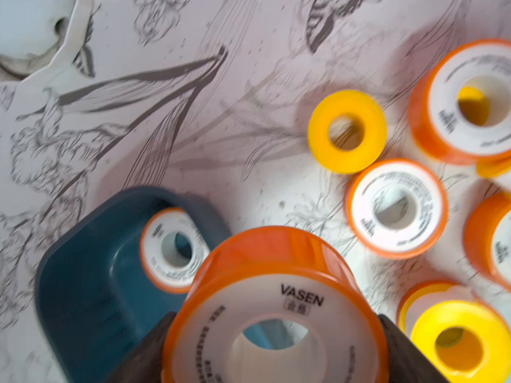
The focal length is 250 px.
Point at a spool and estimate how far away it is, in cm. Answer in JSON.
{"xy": [275, 273], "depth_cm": 6.3}
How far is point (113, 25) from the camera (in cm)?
24.7
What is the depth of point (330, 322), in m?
0.066
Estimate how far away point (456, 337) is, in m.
0.169
